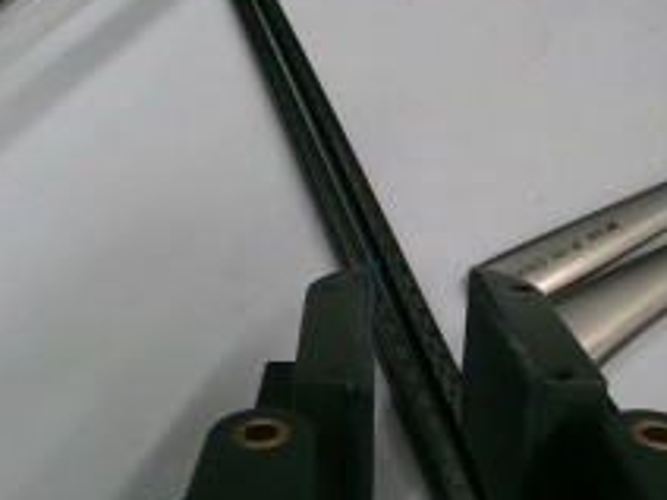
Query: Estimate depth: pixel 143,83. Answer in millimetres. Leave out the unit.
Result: 165
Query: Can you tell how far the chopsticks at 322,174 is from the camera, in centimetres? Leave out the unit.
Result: 15.3
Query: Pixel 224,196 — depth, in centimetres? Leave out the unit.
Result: 15.0
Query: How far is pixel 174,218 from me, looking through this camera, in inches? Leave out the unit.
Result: 5.7
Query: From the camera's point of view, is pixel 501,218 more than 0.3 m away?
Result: nope
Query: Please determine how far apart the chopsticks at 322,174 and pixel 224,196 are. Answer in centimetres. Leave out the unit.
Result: 2.2
